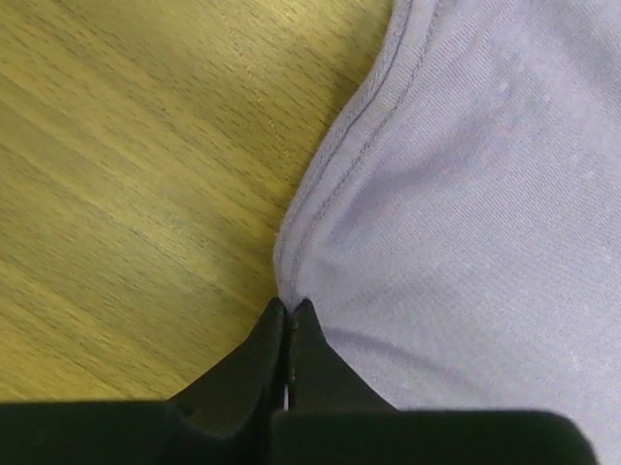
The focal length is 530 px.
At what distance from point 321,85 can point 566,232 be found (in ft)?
0.260

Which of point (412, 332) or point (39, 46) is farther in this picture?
point (412, 332)

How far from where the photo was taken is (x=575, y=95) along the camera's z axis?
0.137 meters

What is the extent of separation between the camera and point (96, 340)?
155 mm

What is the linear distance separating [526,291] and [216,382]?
0.329 ft

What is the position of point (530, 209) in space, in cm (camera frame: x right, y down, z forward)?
(6.1, -0.6, 14.5)

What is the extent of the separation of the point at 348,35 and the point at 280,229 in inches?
2.09

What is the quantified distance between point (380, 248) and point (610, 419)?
0.311 ft

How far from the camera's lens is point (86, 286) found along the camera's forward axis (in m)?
0.150

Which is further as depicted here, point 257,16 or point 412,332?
point 412,332

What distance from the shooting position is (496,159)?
0.463 feet

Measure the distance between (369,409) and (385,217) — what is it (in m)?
0.075

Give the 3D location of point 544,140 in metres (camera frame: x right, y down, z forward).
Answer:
(0.062, -0.024, 0.140)

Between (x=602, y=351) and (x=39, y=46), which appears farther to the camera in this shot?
(x=602, y=351)

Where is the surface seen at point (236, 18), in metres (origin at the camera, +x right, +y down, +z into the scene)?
(-0.018, -0.053, 0.132)

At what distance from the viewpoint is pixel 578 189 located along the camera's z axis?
143mm

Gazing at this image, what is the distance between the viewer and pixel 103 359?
0.156 meters

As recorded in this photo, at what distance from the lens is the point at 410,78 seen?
134 mm

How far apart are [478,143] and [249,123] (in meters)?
0.061

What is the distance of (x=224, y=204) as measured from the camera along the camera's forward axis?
14.4 centimetres

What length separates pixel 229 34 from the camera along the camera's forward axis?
133 mm
